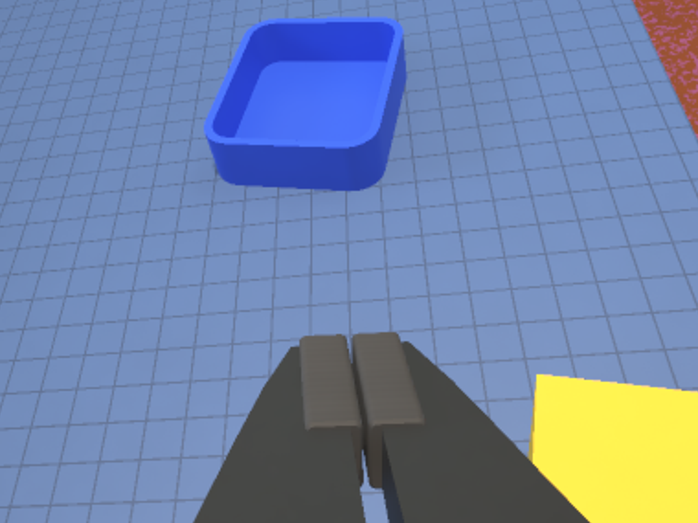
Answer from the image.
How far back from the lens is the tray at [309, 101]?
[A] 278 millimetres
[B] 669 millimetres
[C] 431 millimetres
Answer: C
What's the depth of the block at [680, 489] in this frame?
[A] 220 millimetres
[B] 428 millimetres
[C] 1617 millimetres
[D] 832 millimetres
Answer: A
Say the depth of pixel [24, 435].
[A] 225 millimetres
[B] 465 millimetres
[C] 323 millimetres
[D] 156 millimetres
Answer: C
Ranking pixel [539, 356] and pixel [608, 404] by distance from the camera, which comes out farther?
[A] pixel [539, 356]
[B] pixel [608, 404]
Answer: A
